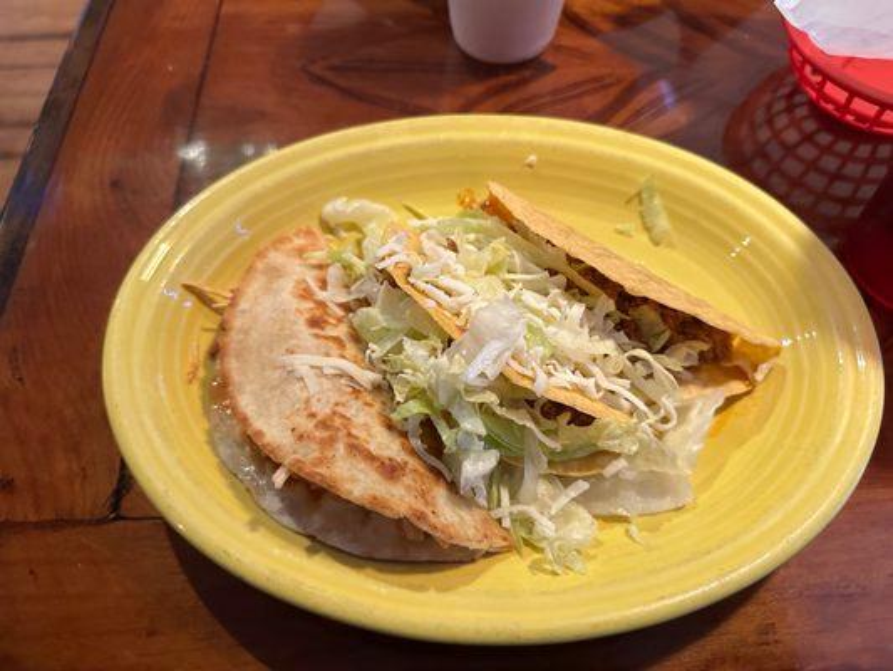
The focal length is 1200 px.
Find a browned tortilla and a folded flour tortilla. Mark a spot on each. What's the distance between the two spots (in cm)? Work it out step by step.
Browned tortilla: at (630, 289), depth ≈ 45.2 cm
Folded flour tortilla: at (335, 423), depth ≈ 41.8 cm
Gap across the image ≈ 11.8 cm
Depth gap = 45.2 - 41.8 = 3.4 cm
Total distance = √(gap across the image² + depth gap²) = √(11.8² + 3.4²) = 12.3 cm
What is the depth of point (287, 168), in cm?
50.5
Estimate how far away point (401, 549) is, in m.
0.405
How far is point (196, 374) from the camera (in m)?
0.454
